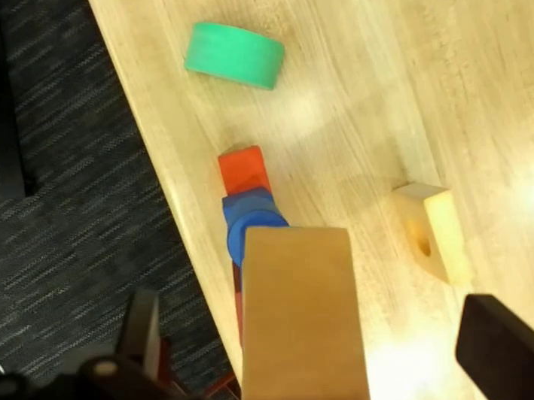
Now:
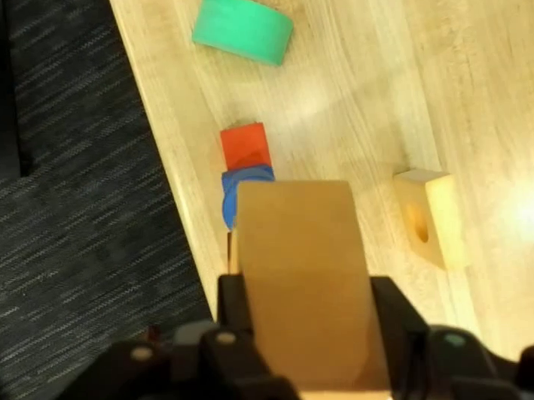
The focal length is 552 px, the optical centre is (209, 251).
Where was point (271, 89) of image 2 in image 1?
[266, 111]
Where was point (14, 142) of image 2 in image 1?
[18, 163]
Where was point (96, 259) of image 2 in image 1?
[105, 273]
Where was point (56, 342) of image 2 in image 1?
[69, 358]
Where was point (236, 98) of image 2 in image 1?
[231, 122]
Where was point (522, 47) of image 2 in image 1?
[514, 57]
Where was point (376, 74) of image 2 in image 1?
[370, 91]
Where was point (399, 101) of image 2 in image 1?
[394, 116]
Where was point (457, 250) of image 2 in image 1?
[459, 264]
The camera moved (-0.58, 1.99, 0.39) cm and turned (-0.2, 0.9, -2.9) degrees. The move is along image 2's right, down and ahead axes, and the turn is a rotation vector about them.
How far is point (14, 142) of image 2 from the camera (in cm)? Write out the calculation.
Match in image 1: (18, 163)
Lens distortion: small
Corrected for the turn = (18, 163) rotated by (0.2, -0.9, 2.9) degrees = (13, 151)
Disparity in y = 151 - 142 = 9 px, too small to triangulate
Depth by eye ≈ 138.9 cm
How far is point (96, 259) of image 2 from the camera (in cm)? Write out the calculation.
Match in image 1: (105, 273)
Lens distortion: small
Corrected for the turn = (105, 273) rotated by (0.2, -0.9, 2.9) degrees = (95, 266)
Disparity in y = 266 - 259 = 7 px, too small to triangulate
Depth by eye ≈ 149.7 cm
